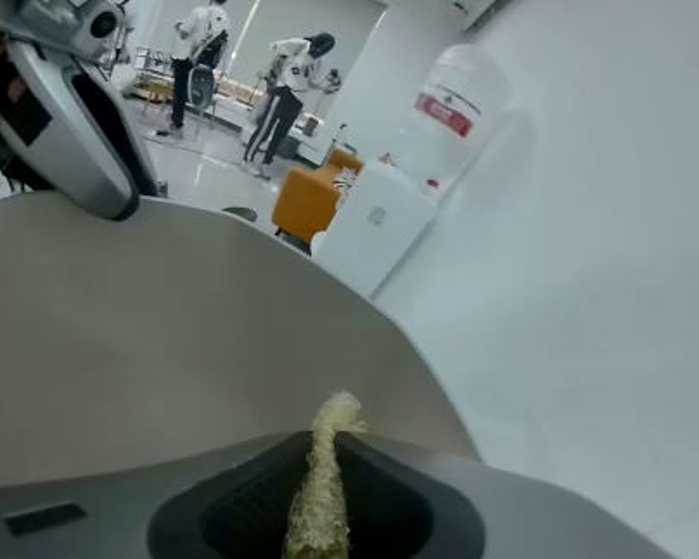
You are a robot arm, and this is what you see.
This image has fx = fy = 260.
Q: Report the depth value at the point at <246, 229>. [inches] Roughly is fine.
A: 6 in.
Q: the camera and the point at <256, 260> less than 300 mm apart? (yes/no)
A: Yes.
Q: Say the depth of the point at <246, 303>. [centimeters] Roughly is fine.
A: 15 cm.
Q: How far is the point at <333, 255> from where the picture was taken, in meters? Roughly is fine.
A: 0.97 m.
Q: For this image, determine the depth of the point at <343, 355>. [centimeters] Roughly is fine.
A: 15 cm.
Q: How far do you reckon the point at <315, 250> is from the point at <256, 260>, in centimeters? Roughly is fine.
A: 83 cm.
